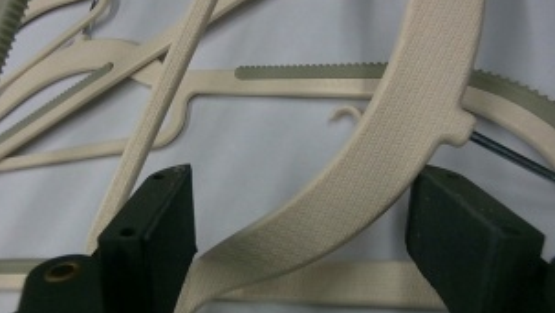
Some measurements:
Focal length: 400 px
dist point (279, 99) to point (502, 253) (metres)?
0.098
Pick the farther one: point (88, 271) or point (341, 66).
point (341, 66)
Depth-wise, which is further back, point (510, 235) or point (279, 99)?
point (279, 99)
At what distance from the camera does point (502, 253) appear (metres)?
0.063
How far back from the lens is point (314, 158) (metres)?
0.131
Estimate how far from the lens point (299, 30) is. Measure in metres.
0.157
